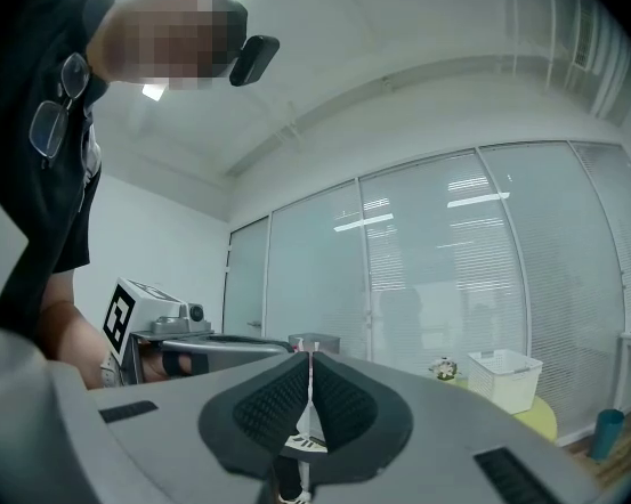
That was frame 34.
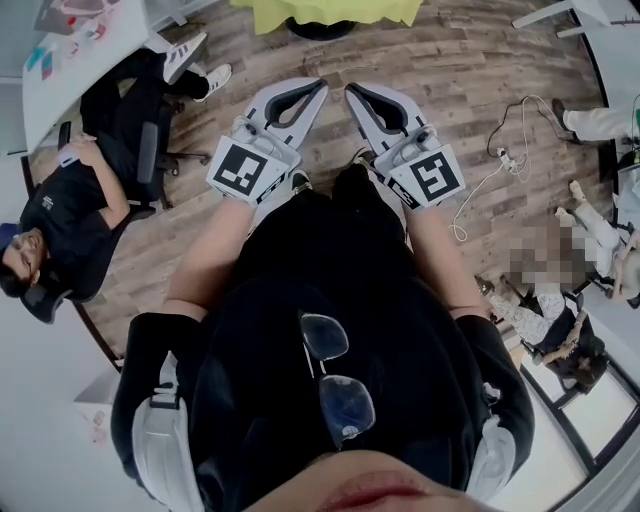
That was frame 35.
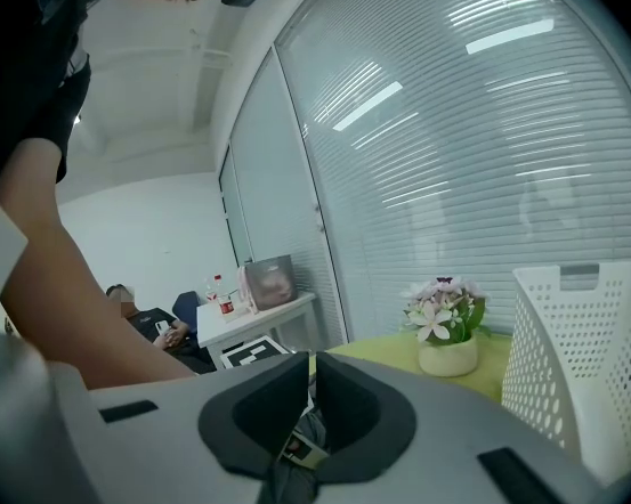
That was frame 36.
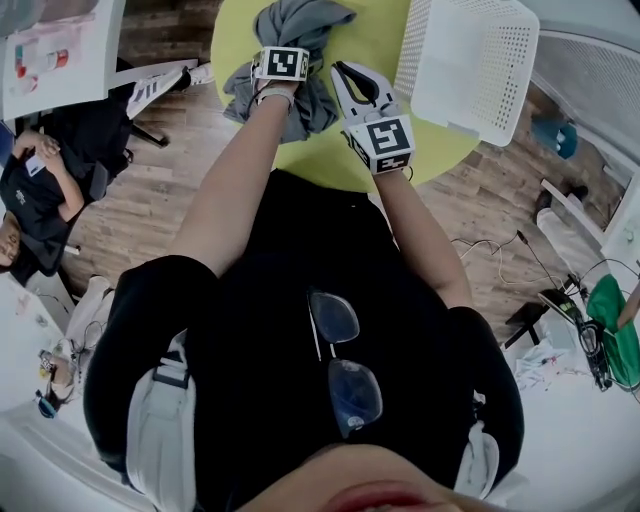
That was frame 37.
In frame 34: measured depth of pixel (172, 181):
1.8 m.
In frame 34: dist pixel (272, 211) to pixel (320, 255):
0.9 m.
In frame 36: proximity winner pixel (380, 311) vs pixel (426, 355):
Pixel (426, 355).
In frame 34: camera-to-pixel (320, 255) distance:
1.5 m.
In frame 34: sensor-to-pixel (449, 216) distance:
1.0 m.
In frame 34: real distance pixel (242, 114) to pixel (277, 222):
1.4 m.
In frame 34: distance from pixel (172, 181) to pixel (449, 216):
3.0 m.
